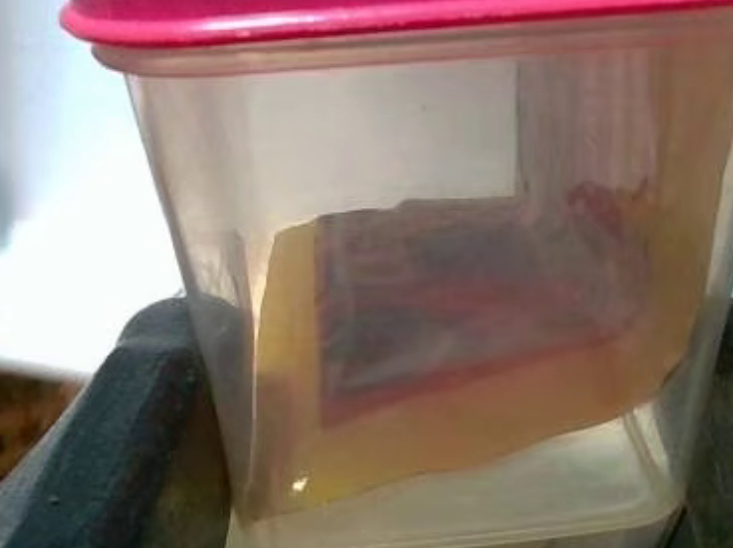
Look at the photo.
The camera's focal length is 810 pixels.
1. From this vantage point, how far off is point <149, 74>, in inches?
about 2.4in
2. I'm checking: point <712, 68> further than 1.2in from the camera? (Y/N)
Y
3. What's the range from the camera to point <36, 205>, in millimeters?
about 293mm
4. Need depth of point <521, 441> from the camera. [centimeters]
about 8.8cm
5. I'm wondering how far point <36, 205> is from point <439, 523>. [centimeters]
about 24.4cm
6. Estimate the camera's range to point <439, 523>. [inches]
about 3.6in
